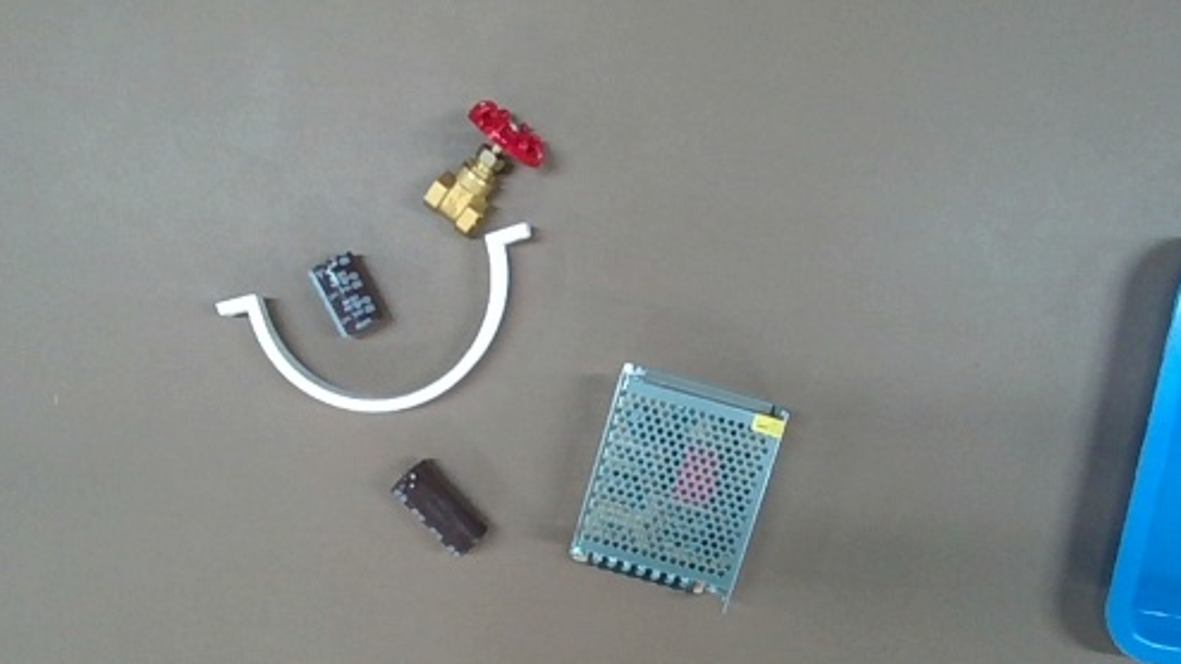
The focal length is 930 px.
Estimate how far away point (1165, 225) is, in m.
0.56
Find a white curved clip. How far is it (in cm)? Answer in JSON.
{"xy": [498, 242], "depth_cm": 55.9}
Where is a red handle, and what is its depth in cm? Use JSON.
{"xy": [512, 137], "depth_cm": 53.3}
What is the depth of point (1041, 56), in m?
0.55
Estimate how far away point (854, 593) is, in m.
0.60
